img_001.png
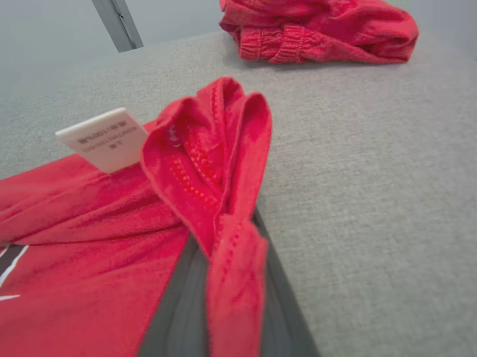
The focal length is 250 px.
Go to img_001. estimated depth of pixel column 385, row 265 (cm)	12
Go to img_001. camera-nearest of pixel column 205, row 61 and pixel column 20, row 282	pixel column 20, row 282
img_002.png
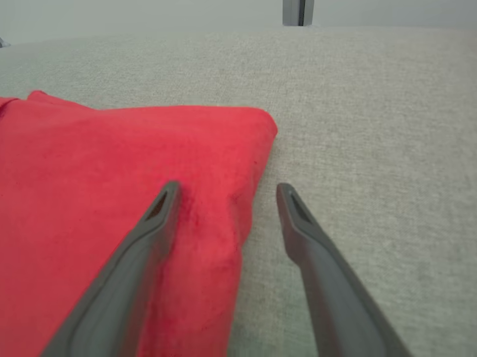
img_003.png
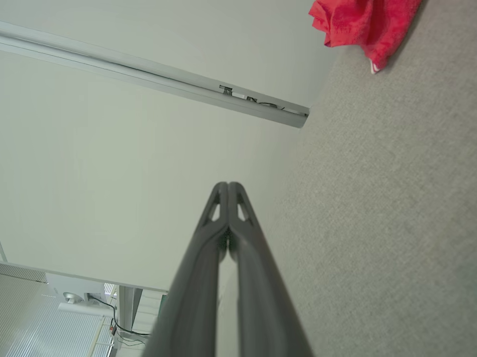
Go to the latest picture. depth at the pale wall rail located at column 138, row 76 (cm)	63
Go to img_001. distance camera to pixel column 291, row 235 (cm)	13
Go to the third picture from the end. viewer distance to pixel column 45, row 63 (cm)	56
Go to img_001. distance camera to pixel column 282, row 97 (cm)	19
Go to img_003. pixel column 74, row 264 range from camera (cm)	110
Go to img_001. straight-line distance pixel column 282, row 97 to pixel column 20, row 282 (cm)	20
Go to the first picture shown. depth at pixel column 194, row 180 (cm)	9
